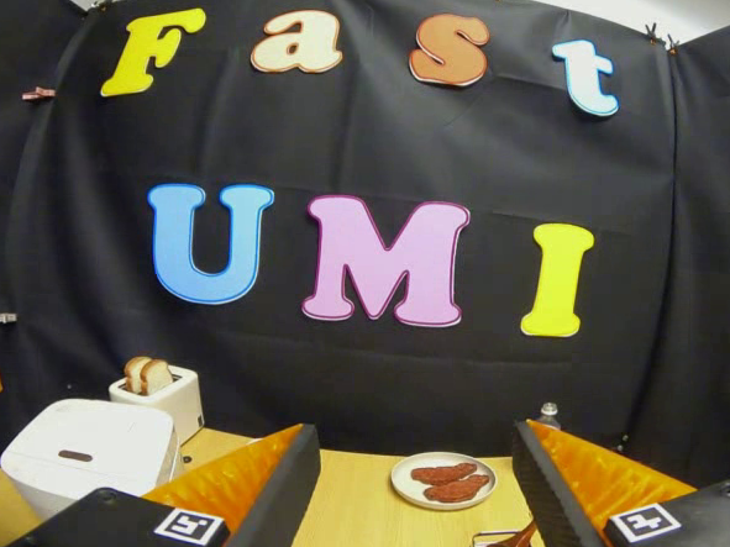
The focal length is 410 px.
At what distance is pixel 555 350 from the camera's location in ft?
2.918

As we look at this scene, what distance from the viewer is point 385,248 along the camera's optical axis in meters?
0.901

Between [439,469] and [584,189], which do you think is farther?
[584,189]

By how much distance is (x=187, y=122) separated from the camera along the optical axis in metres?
0.851

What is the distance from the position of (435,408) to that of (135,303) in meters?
0.784

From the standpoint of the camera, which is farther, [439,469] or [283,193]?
[283,193]

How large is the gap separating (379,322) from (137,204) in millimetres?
673

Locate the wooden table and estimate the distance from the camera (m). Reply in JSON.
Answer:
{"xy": [365, 529], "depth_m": 0.526}

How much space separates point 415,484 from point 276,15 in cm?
134.5

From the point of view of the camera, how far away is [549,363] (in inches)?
35.03

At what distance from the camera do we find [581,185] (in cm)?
89.5

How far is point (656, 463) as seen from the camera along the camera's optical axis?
739 millimetres

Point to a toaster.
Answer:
(174, 411)

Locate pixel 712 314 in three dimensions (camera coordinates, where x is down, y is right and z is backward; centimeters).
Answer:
(13.5, 86.3, -70.8)

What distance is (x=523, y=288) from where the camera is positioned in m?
0.892

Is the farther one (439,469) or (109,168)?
(109,168)

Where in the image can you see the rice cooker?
[87, 445]

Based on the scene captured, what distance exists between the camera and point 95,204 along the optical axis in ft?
2.655

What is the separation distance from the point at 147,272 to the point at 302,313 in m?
0.400

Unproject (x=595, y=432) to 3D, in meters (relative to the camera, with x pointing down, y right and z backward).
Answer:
(0.521, 0.623, -0.886)
